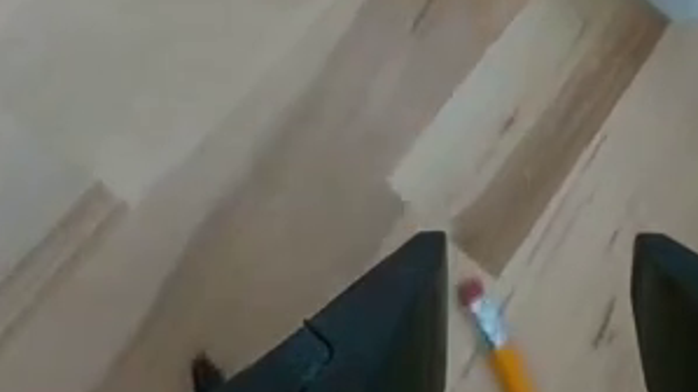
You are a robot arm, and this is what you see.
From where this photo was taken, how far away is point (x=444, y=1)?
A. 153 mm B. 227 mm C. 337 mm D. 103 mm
B.
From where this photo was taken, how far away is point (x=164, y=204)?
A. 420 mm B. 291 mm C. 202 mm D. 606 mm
C.
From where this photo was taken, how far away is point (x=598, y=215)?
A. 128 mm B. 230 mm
B.
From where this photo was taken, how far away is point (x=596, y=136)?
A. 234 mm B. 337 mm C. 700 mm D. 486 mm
A.
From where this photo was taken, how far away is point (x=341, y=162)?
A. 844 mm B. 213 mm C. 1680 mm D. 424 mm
B.
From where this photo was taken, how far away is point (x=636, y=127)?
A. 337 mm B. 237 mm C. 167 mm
B.
